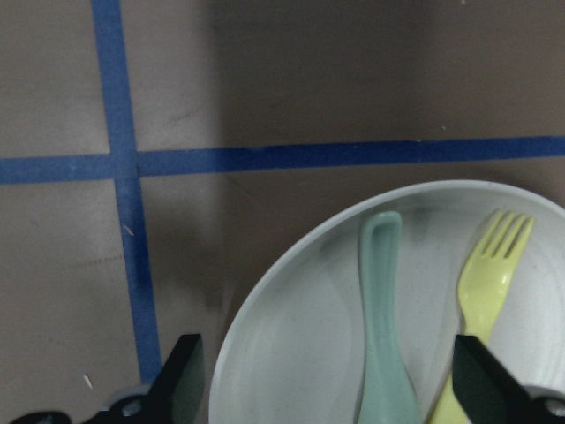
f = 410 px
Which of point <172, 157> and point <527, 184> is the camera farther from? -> Point <527, 184>.
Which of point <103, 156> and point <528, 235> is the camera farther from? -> Point <528, 235>.
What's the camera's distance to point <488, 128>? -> 7.5 inches.
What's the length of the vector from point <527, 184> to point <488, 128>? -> 1.4 inches.
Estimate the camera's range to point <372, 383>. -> 8.1 inches.
